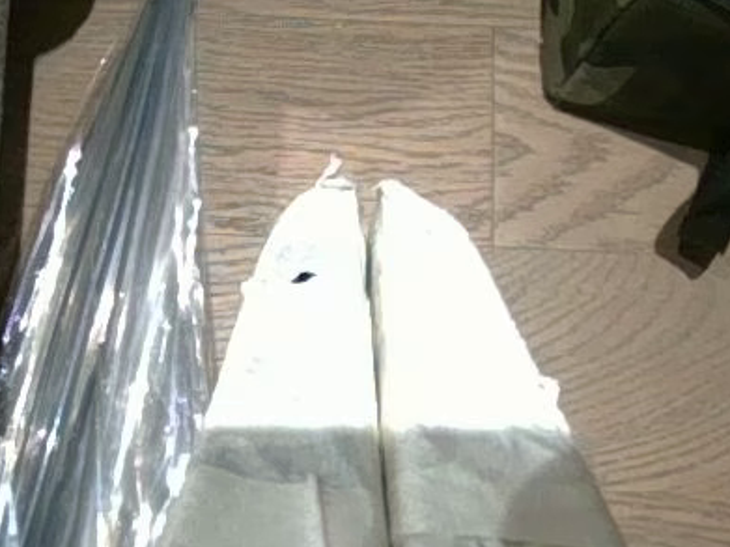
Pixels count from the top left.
The camera's distance to the umbrella at x=98, y=342 comes out to 62.3 cm.
The camera is separated from point x=617, y=211 by 70.7 cm.
Along the camera's viewing axis, point x=568, y=208 is 70.5 cm out.
From the lens, point x=577, y=47 is about 66.8 cm away.
distance from the umbrella at x=98, y=342 to point x=124, y=42 is roughly 18.4 cm
